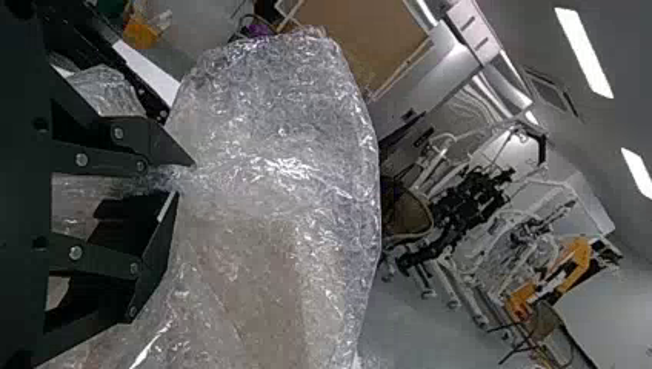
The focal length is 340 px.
Is the spot at (520, 82) or the spot at (477, 169) the nearer one?
Answer: spot at (477, 169)
Is the spot at (346, 42) or is the spot at (572, 114) the farther one from the camera?
Answer: spot at (572, 114)
Say how far the spot at (346, 42) is from the spot at (382, 86). Give it in centimeters.
Answer: 63
What's the distance to the spot at (571, 96) from the camera position, in centimeters?
Answer: 418
How far away does the spot at (443, 168) sit from the point where this was shot, in centimeters?
Answer: 373
Find the distance between the spot at (477, 169) and the spot at (520, 82). Give it in centimeters.
Answer: 277
Camera-to-spot at (382, 86) range, in centimeters?
Answer: 365
The spot at (443, 168) to the spot at (571, 96), how far, in centimeters?
Answer: 205
